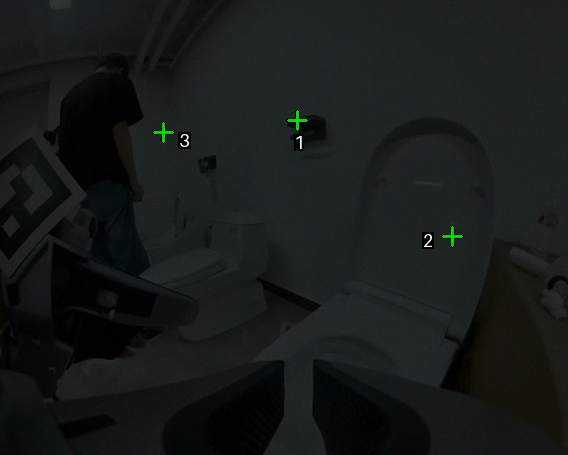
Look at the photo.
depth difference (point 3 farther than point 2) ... 191 centimeters
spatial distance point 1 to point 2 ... 82 centimeters
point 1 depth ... 91 centimeters
